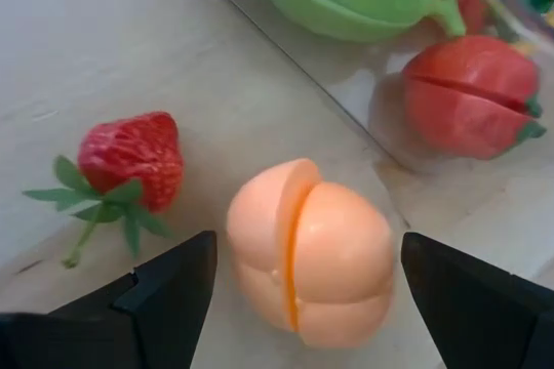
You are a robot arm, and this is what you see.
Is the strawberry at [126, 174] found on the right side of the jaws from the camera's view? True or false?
false
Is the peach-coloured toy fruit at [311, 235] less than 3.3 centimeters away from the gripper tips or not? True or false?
true
